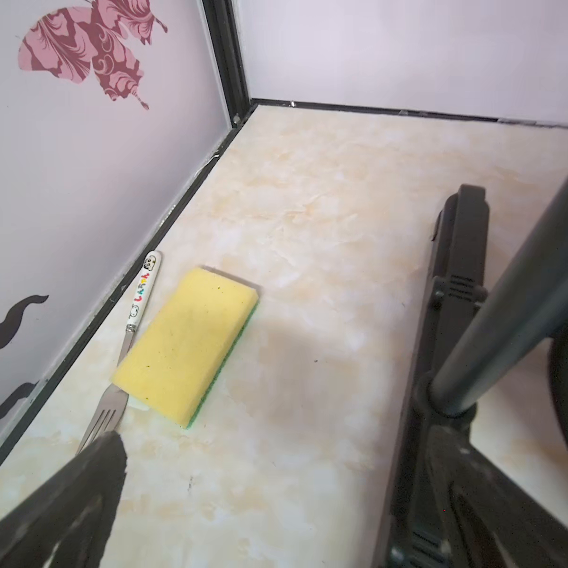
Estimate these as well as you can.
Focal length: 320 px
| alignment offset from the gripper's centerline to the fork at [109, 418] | 12.9 cm left and 12.2 cm down. |
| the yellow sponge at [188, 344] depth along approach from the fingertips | 14.5 cm. |
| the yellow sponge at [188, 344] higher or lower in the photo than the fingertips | Higher. |
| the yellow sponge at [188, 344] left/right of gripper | Left. |
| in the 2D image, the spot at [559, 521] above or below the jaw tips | Below. |
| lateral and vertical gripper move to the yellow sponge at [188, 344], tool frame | 6.8 cm left and 7.9 cm down. |
